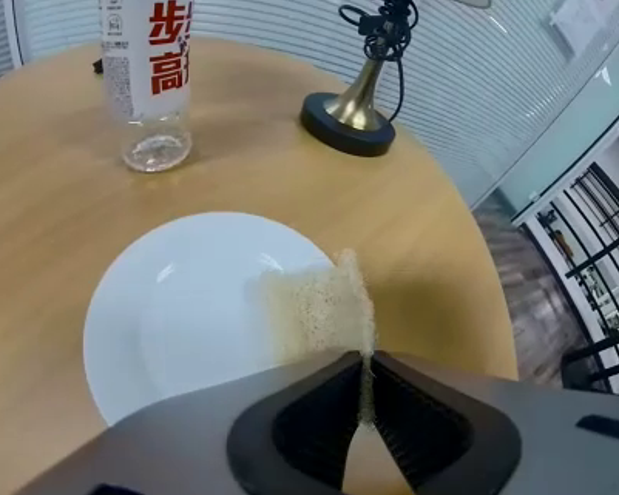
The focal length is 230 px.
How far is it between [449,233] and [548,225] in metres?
2.735

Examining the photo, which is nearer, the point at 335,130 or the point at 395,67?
the point at 335,130

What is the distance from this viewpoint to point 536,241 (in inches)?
62.54

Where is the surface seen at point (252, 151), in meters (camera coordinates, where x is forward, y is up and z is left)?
(0.228, 0.095, 0.060)

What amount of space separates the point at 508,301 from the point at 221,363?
1.716 meters

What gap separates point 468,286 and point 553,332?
1.914 metres

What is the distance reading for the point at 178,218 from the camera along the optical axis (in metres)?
0.169

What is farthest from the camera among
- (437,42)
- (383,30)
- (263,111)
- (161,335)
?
(437,42)

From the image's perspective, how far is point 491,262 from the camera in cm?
21.8

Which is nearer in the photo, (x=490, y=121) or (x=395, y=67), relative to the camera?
(x=395, y=67)

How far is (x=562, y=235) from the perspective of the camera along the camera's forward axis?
1.512 metres

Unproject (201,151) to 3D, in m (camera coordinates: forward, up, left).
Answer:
(0.212, 0.090, 0.106)

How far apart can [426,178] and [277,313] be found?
263mm

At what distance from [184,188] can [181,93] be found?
73 mm

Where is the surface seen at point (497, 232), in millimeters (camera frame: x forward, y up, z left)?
(1554, 124, -1571)

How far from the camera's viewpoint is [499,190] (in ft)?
5.717

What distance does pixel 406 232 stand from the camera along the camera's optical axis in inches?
8.38

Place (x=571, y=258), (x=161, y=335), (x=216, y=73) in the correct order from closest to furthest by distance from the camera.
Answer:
1. (x=161, y=335)
2. (x=216, y=73)
3. (x=571, y=258)

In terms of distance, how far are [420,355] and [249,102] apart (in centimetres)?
34.5

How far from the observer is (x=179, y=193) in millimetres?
181

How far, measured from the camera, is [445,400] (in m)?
0.056

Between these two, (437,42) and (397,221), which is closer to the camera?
(397,221)

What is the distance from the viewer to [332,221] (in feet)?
0.653
